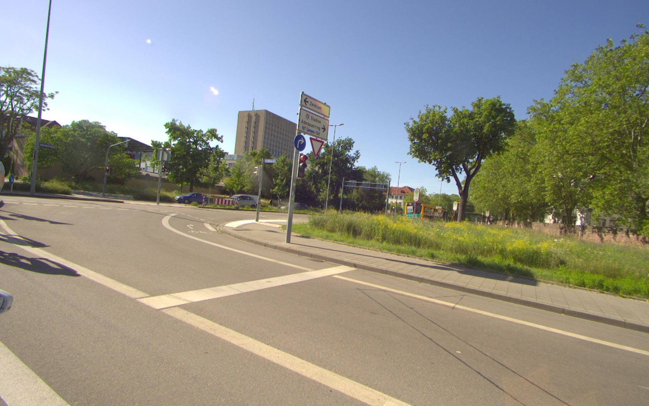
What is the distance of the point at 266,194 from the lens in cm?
7010

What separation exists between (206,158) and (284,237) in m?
43.6

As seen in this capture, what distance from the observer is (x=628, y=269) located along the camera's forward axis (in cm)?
1022

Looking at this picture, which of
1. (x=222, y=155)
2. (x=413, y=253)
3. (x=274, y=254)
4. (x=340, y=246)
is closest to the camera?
(x=274, y=254)

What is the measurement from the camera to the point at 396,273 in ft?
29.7

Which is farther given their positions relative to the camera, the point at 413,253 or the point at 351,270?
the point at 413,253

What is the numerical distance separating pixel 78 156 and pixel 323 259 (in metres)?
40.0

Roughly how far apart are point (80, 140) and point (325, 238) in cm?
3697

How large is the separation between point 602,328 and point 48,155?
156 ft

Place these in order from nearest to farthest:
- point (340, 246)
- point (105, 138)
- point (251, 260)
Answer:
point (251, 260) < point (340, 246) < point (105, 138)

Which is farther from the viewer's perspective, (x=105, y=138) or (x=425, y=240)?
(x=105, y=138)

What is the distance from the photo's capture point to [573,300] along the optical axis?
26.0ft

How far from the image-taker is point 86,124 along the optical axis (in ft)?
132

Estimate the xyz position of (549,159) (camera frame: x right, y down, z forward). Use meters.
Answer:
(22.41, -5.09, 33.50)

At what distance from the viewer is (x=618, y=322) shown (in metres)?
6.64

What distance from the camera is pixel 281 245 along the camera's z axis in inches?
460

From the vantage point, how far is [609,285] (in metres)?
9.10

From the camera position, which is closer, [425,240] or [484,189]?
[425,240]

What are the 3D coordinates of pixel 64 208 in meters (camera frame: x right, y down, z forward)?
(-11.75, -0.17, 14.99)

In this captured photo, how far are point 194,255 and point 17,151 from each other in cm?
5768

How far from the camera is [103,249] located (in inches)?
302

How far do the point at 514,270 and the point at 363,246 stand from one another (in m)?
5.14

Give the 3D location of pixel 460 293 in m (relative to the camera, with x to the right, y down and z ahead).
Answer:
(3.19, 1.85, 7.91)
